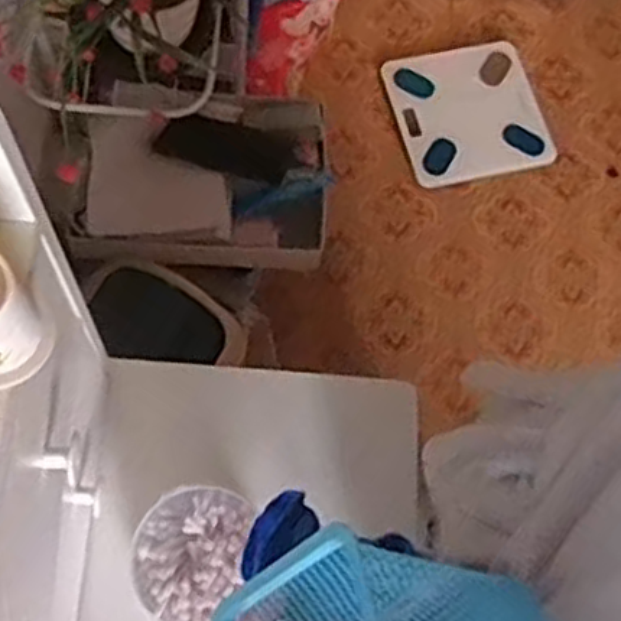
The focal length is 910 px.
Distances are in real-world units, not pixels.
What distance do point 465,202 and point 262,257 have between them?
0.604m

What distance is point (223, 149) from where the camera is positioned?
1.179m

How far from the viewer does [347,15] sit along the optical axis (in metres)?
1.763

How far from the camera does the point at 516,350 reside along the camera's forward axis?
1.612 metres

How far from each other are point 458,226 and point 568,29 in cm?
48.1

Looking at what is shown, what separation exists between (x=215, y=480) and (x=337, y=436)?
0.335 feet

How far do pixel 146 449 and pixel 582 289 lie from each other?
45.07 inches

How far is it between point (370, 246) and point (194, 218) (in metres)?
0.492

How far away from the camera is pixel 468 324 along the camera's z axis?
1605mm

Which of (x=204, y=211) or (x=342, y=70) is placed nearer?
(x=204, y=211)

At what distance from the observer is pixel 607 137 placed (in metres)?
1.755

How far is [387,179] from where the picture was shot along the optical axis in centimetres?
167.1

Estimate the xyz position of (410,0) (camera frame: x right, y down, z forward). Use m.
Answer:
(0.198, -0.611, 1.783)

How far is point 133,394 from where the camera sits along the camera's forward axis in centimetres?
72.0

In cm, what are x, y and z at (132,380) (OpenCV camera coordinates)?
(-14.1, 5.5, 72.0)

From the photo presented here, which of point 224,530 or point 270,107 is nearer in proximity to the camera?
point 224,530

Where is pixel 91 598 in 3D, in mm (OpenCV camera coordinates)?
(-162, 212, 680)

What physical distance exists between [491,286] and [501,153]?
10.45 inches

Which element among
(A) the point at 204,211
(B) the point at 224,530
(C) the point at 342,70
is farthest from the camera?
(C) the point at 342,70

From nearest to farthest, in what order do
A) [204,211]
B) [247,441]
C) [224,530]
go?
[224,530], [247,441], [204,211]

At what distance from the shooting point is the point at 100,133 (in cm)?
113.0

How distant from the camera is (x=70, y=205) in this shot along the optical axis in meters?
1.133

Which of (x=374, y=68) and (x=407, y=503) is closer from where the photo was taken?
(x=407, y=503)
